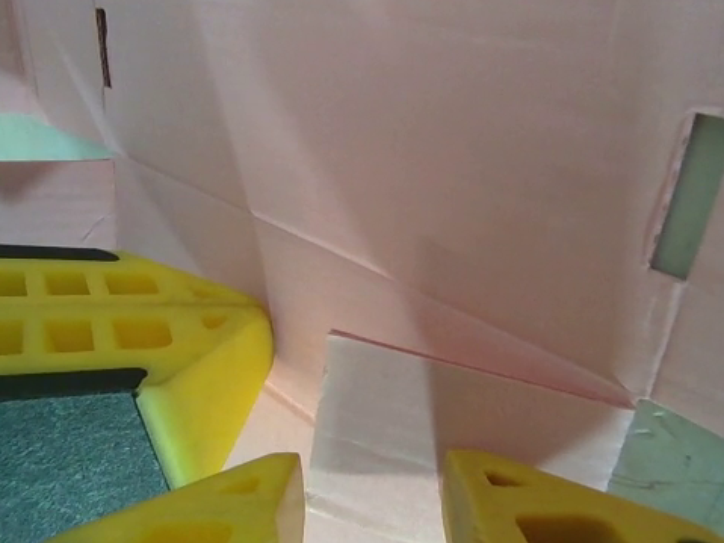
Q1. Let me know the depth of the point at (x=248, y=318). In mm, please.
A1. 129 mm.

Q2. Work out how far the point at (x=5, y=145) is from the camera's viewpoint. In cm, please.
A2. 23.1 cm.

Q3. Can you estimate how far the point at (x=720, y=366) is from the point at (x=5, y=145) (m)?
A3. 0.251 m.

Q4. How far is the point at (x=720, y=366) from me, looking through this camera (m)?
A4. 0.074 m.

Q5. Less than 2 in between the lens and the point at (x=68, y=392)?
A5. No.

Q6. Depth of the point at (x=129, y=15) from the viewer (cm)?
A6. 14.7 cm.

